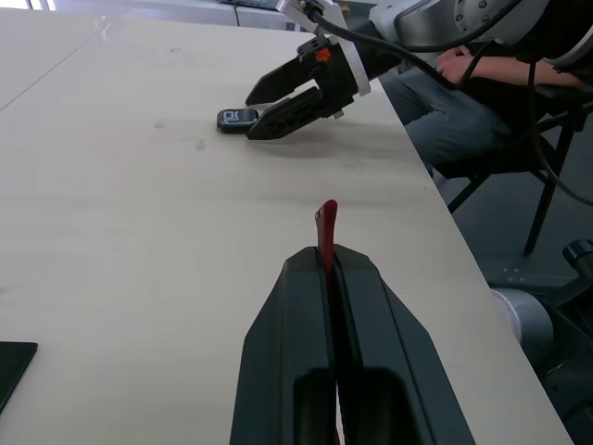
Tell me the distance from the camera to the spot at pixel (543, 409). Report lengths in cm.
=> Somewhere near 17.0 cm.
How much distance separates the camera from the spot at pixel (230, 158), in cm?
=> I'd say 29.6 cm.
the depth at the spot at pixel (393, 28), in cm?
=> I'd say 29.6 cm.
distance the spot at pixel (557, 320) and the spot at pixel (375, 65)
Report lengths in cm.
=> Straight line: 29.9 cm.
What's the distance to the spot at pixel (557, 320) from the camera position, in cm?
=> About 35.5 cm.
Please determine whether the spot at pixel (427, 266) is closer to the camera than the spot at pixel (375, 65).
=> yes
